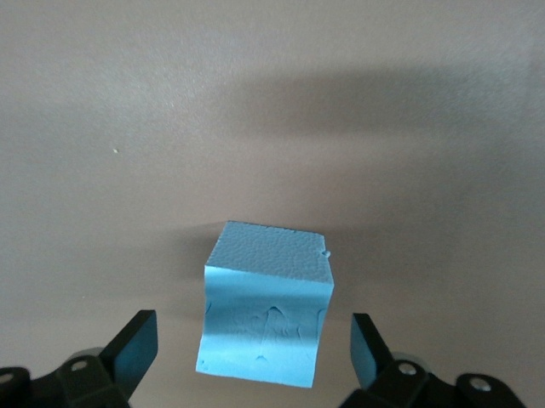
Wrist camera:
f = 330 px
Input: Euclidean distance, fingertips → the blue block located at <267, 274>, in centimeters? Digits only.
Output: 4.3
